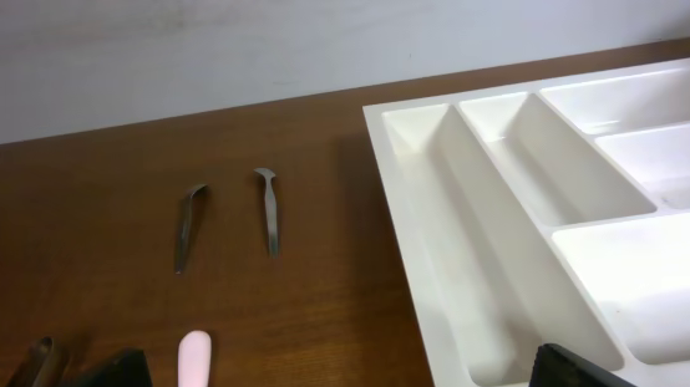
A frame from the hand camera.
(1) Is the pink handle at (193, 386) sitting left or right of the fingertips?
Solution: left
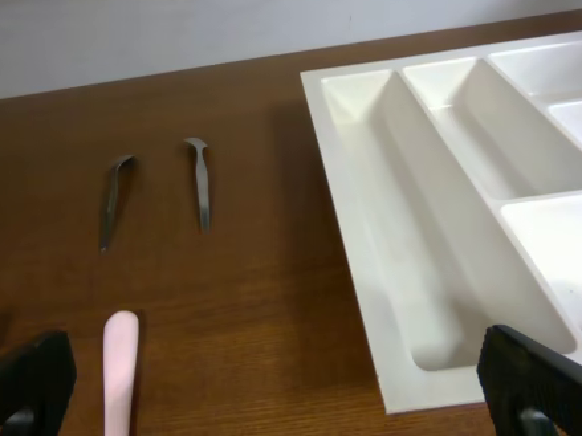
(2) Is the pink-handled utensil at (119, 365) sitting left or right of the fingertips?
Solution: left
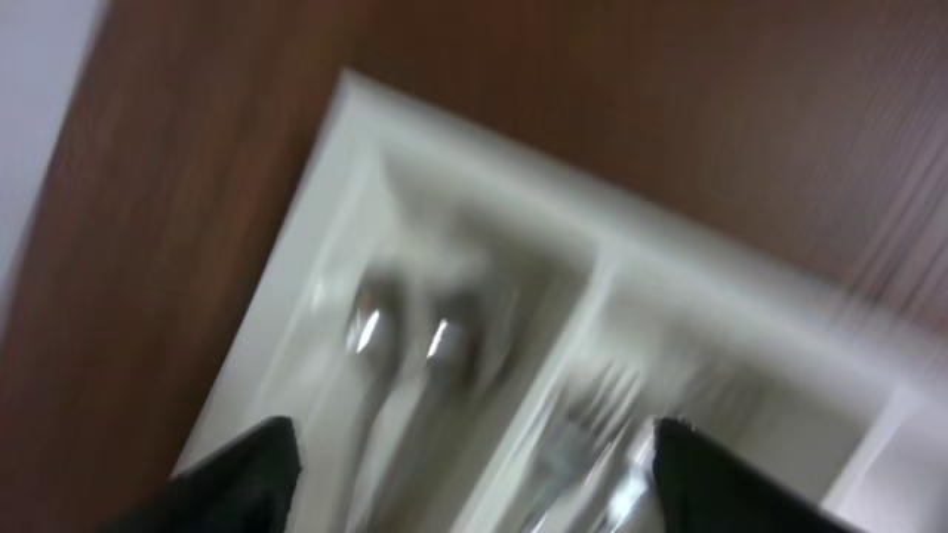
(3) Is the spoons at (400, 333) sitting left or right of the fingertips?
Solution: left
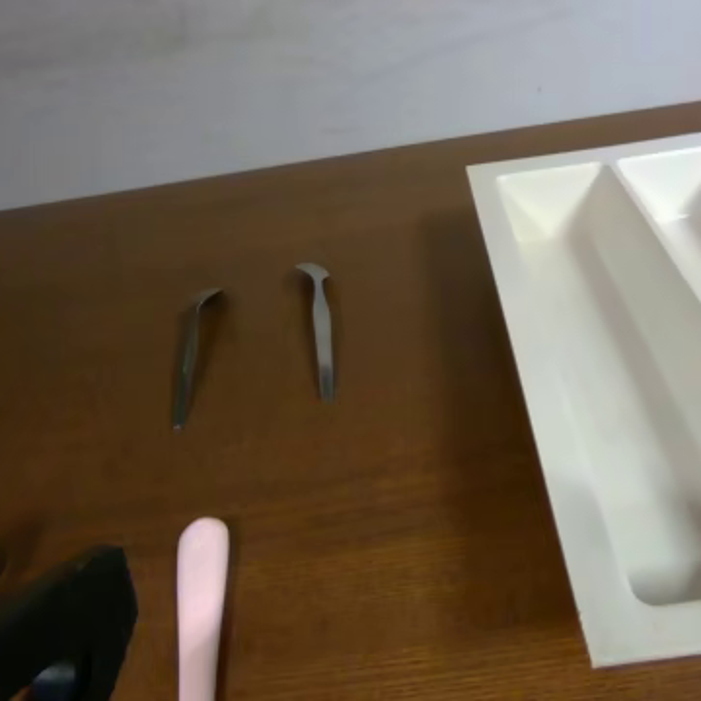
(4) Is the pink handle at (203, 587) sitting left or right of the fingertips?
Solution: left
